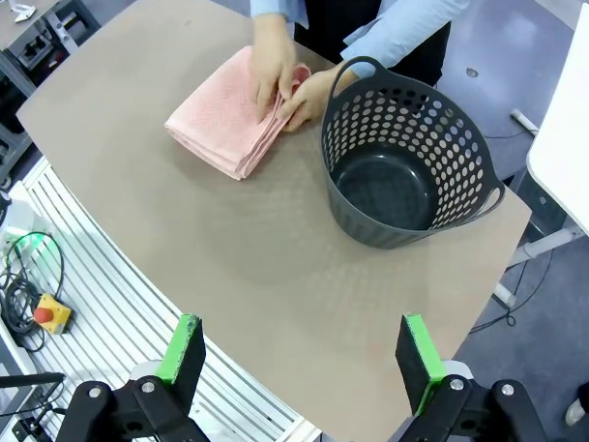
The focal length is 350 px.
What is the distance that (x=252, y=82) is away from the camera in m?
0.636

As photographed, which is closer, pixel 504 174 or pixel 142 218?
pixel 142 218

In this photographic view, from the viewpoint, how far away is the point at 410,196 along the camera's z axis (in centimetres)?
63.2

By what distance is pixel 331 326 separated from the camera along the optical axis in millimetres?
569

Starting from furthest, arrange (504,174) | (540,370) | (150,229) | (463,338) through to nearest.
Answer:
(504,174) → (540,370) → (150,229) → (463,338)

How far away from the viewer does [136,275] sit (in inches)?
29.59

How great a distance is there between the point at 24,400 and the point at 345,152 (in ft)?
3.117

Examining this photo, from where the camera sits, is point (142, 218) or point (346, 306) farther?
point (142, 218)

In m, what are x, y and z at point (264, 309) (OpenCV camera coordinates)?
(-0.051, 0.150, 0.579)

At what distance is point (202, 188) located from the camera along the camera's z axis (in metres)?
0.647

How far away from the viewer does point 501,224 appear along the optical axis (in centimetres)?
61.5

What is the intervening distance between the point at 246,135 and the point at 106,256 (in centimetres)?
46.3

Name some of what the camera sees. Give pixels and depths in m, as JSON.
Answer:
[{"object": "red stop button", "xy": [40, 314], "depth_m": 0.626}, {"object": "towel", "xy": [225, 116], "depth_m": 0.629}]

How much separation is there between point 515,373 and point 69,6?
10.620 ft

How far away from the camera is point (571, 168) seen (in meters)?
0.665

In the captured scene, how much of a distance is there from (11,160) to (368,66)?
2.082m

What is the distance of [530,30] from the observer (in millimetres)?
1853

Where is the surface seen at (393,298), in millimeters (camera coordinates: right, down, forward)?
(170, 133, 580)
